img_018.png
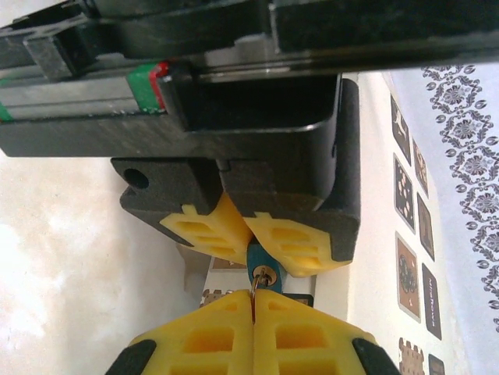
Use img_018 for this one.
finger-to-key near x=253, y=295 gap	0.9 cm.
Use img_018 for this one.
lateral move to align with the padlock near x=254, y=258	Right: 0.1 cm.
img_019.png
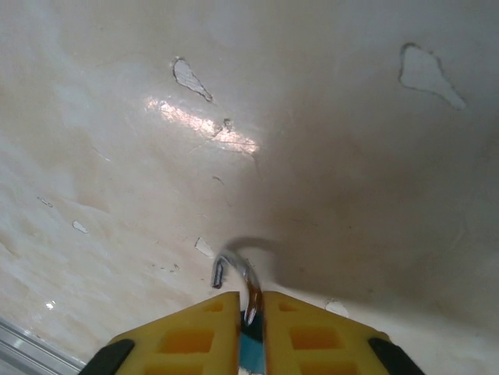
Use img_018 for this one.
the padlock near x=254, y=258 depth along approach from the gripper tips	1.2 cm.
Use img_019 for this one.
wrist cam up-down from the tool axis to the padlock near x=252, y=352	Down: 1.3 cm.
